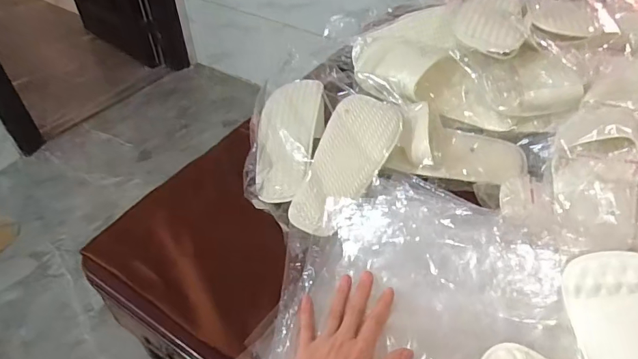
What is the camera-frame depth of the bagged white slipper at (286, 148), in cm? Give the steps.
Edges: (292, 81), (289, 201)
Physical span across the line of sight ≈ 17.7 cm
Span in pixels = √((292 - 289)² + (201 - 81)²) = 120 px
Focal length ≈ 440 px
Distance = focal length × physical span / span in pixels = 440 × 17.7 / 120 = 64.9 cm
